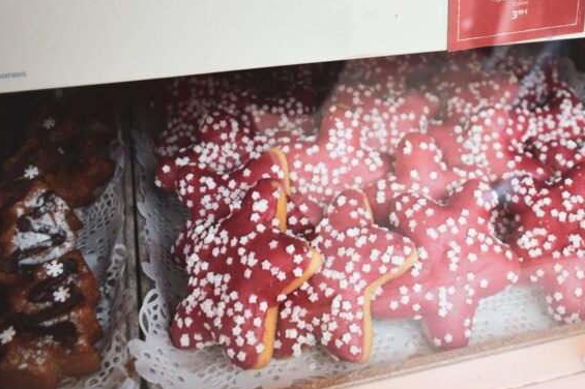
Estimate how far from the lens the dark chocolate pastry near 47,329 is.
Somewhere near 18.9in.

